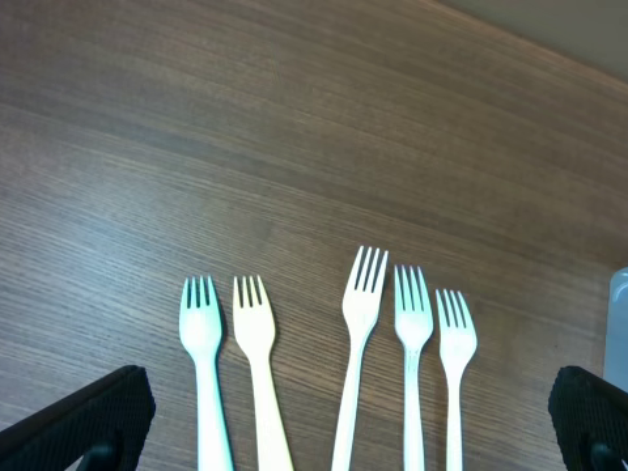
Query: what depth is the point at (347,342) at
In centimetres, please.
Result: 29.7
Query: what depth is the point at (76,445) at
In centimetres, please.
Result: 7.5
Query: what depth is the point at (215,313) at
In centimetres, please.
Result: 28.6
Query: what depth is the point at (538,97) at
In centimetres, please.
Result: 39.0
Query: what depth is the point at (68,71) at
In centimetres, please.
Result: 34.6
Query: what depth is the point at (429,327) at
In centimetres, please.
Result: 29.4
